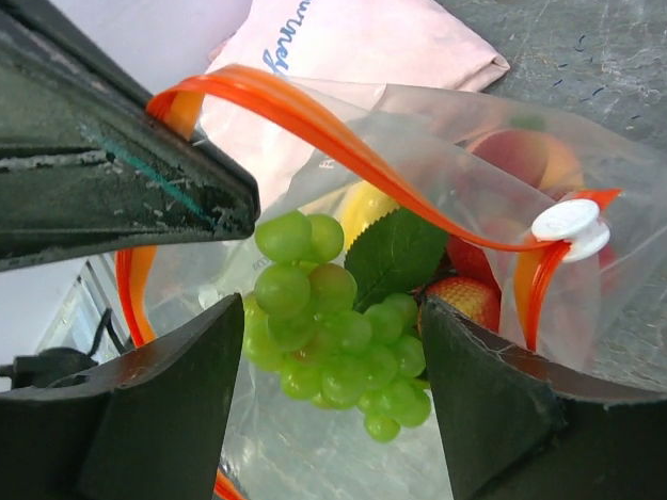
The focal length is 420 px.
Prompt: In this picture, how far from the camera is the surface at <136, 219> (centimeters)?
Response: 9.9

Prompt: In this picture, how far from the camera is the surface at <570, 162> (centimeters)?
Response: 27.2

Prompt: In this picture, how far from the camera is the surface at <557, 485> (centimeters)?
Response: 6.3

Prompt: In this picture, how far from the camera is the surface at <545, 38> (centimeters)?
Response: 30.9

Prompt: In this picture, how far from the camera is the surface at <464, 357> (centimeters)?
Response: 9.9

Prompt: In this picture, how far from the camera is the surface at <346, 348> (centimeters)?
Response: 16.9

